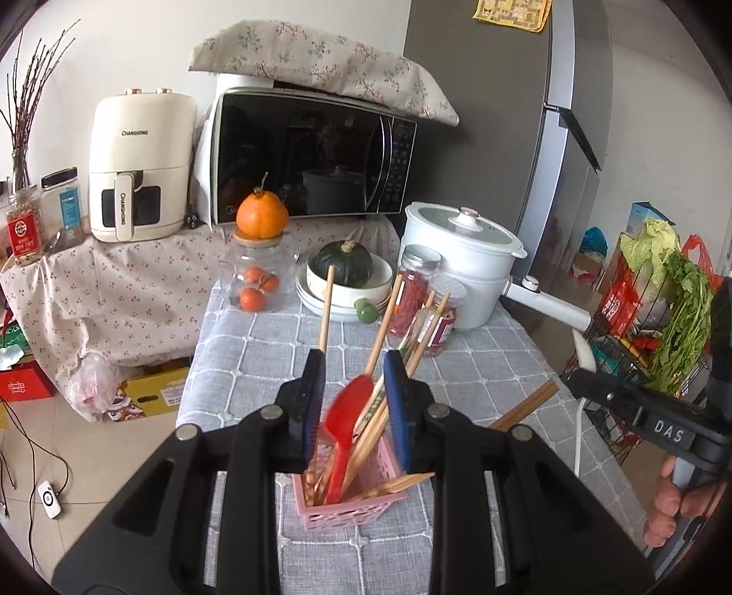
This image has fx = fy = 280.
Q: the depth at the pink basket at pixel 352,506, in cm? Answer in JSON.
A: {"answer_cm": 14.2}
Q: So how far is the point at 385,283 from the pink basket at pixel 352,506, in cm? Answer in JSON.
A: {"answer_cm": 37.6}
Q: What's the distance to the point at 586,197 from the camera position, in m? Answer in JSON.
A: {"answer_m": 0.778}
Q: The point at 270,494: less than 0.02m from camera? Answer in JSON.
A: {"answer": false}
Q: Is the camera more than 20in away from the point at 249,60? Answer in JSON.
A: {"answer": false}
